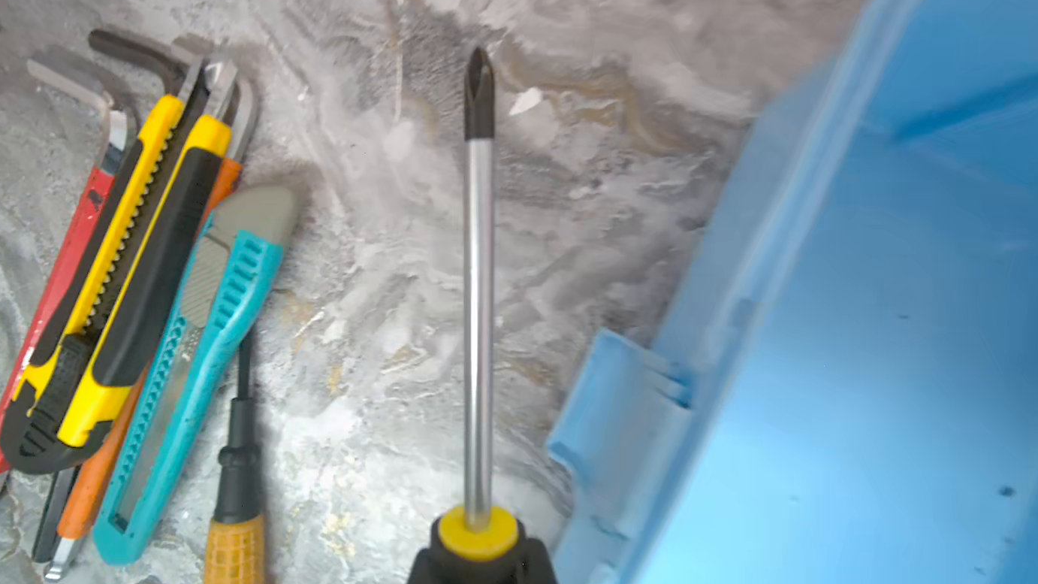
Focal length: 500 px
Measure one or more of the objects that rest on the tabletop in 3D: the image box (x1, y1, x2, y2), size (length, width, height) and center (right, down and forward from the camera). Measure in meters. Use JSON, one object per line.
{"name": "teal utility knife", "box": [92, 186, 299, 565], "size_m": [0.154, 0.031, 0.020], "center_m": [-0.127, 0.031, 0.184]}

